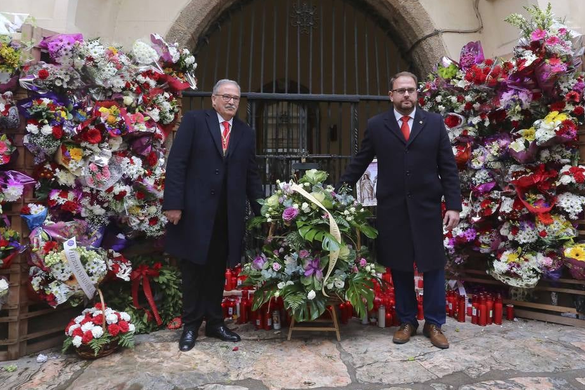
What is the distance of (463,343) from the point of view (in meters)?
3.05

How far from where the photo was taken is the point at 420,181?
297cm

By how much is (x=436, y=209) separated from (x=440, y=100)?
6.02 ft

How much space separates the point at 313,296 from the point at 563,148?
245 centimetres

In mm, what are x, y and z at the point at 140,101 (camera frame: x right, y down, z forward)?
(-1274, -792, 3491)

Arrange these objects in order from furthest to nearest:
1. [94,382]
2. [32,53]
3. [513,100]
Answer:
[513,100], [32,53], [94,382]

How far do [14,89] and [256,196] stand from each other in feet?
6.08

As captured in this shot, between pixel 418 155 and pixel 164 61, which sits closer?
pixel 418 155

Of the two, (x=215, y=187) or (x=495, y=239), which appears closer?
(x=215, y=187)

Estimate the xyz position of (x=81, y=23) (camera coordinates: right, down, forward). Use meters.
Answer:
(-2.43, -1.99, 4.79)

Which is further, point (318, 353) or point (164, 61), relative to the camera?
point (164, 61)

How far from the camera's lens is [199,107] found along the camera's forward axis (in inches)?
219

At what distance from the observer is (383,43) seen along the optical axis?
6.17m

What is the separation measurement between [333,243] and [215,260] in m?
0.92

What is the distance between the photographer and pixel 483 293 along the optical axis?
3.64 m

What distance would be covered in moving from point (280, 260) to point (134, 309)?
4.25 feet

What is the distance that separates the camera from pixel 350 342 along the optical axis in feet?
10.2

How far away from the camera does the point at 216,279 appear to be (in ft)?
10.5

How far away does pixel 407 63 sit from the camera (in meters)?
6.02

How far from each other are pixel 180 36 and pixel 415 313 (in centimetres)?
429

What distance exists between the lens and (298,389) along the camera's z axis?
2363 millimetres

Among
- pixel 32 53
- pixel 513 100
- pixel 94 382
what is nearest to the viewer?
pixel 94 382

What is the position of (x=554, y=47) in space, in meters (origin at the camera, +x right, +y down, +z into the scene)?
(2.14, -1.20, 3.27)
